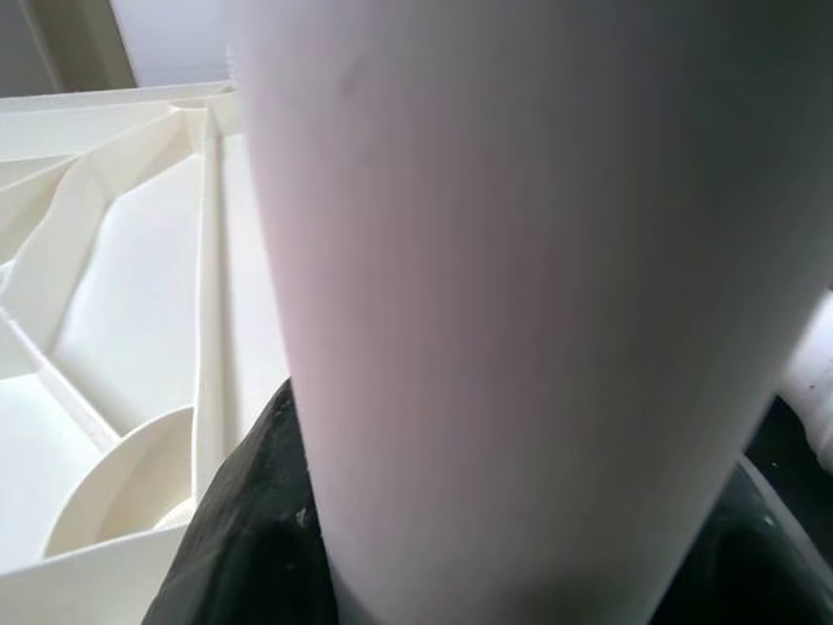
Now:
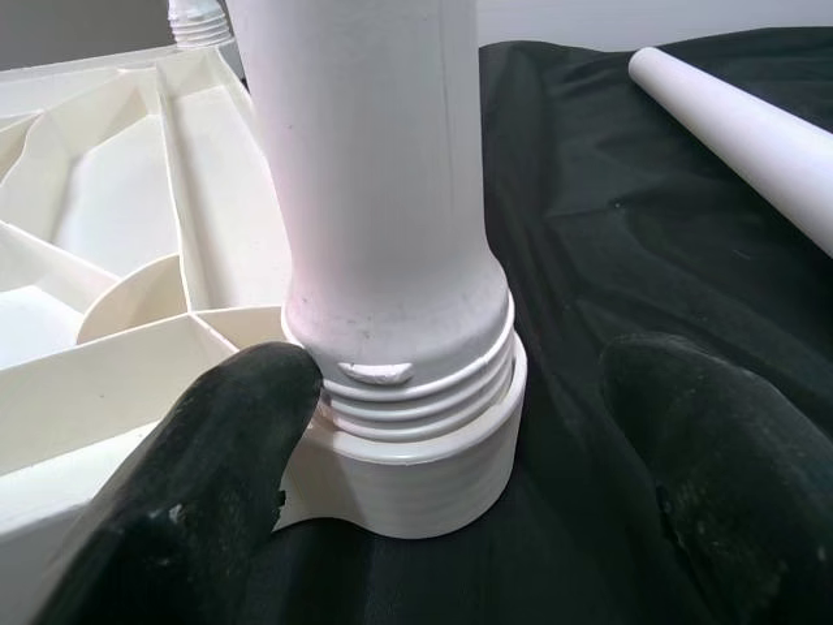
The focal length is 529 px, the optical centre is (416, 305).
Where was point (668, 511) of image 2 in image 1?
on the gripper
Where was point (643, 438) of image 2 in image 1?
on the gripper
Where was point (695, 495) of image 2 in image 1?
on the gripper
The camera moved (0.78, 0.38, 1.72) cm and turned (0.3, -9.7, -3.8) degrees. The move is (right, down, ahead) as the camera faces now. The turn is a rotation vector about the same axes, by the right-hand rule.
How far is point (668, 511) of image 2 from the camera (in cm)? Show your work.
In image 1: it moves with the camera, so can't triangulate
Depth by eye ≈ 7.7 cm
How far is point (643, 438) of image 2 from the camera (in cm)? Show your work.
In image 1: it moves with the camera, so can't triangulate
Depth by eye ≈ 8.5 cm
